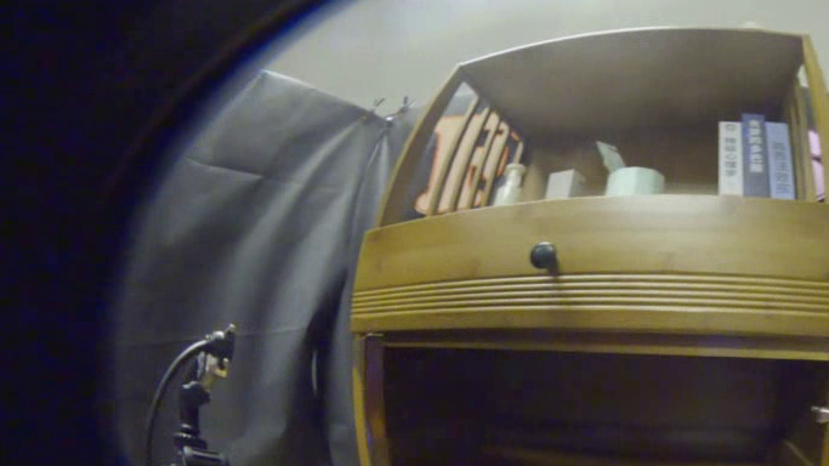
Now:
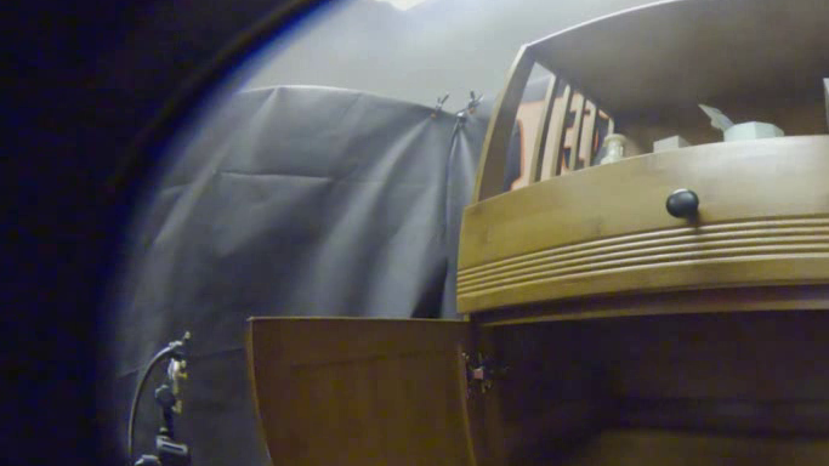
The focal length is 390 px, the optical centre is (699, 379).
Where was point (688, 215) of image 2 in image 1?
[548, 266]
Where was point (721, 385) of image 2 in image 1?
[589, 409]
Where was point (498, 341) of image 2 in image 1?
[386, 360]
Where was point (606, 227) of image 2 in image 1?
[480, 268]
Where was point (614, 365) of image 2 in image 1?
[493, 385]
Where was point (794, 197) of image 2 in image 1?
[640, 254]
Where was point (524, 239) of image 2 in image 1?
[411, 271]
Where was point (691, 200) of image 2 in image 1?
[551, 253]
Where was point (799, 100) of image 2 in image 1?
[703, 135]
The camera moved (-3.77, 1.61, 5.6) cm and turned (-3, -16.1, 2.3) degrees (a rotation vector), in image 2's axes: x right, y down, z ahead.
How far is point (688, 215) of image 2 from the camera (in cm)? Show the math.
Same point in image 1: (548, 266)
Lens distortion: too large to triangulate
Estimated depth: about 27.7 cm
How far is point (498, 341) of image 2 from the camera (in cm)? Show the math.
Same point in image 1: (386, 360)
Lens distortion: too large to triangulate
Estimated depth: about 42.7 cm
